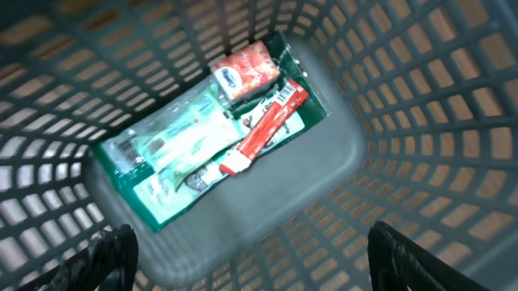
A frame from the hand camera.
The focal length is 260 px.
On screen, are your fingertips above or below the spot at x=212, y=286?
above
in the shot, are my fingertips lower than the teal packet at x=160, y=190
yes
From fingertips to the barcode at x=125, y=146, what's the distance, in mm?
303
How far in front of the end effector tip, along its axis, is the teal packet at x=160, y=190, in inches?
8.4
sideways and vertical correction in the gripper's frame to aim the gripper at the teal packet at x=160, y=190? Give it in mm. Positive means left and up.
[131, -133]
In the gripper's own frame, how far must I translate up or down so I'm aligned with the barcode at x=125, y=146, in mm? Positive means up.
-79
